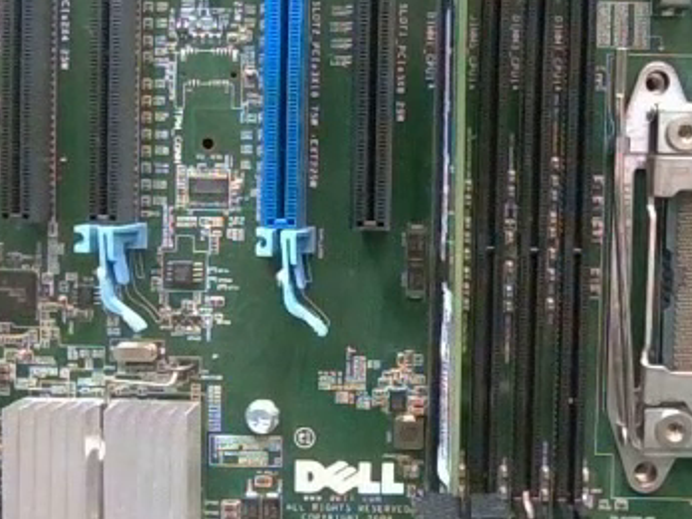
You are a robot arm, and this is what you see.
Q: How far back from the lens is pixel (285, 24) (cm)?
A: 18.2 centimetres from the camera.
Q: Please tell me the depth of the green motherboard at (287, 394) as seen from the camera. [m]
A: Depth: 0.195 metres.
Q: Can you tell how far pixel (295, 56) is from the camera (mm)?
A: Approximately 179 millimetres.
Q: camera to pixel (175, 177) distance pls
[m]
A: 0.193 metres, roughly.
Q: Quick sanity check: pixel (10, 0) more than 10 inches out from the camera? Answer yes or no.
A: No.
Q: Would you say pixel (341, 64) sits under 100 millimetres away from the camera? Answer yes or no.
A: No.
